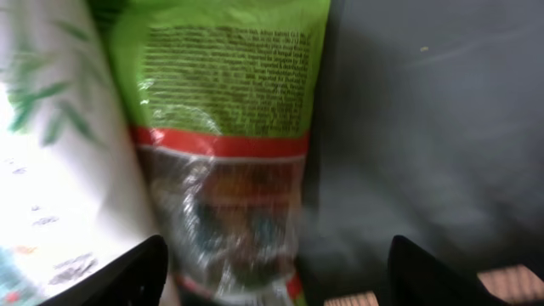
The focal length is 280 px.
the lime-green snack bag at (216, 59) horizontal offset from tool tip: 19 millimetres left
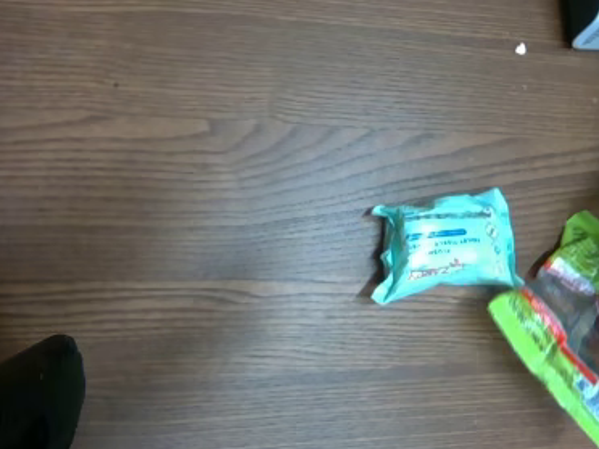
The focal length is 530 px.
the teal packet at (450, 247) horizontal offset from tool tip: 74 millimetres right
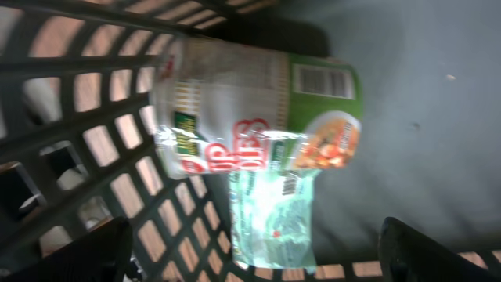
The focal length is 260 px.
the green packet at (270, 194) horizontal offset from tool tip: 16 millimetres right
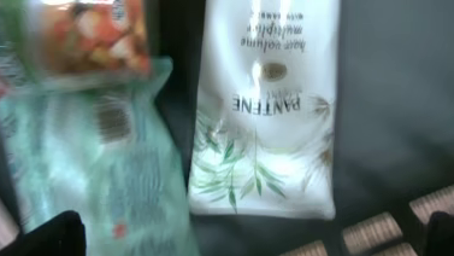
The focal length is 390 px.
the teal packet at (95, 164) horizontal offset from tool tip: 67 millimetres left
